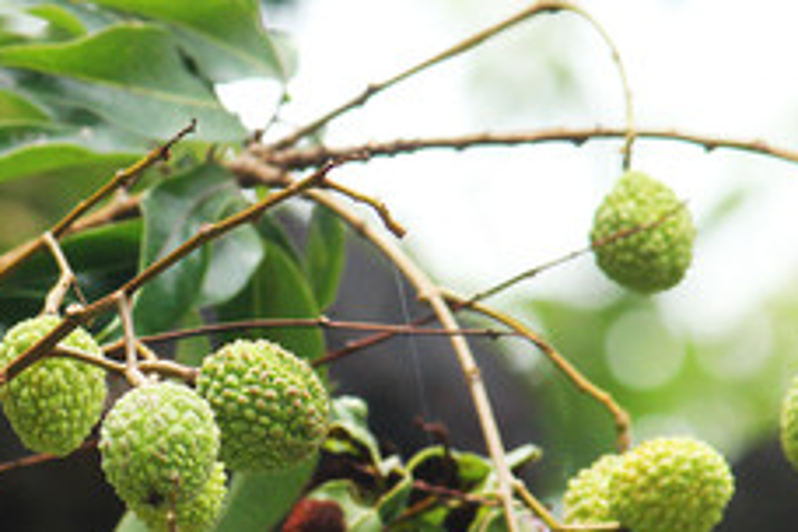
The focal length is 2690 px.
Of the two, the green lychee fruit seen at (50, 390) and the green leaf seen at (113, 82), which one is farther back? green leaf
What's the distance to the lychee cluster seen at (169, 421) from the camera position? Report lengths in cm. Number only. 51.7
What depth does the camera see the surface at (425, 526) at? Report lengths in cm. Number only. 67.5
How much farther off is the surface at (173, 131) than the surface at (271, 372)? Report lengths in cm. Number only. 10.0
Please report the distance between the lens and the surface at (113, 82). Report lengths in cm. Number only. 65.2
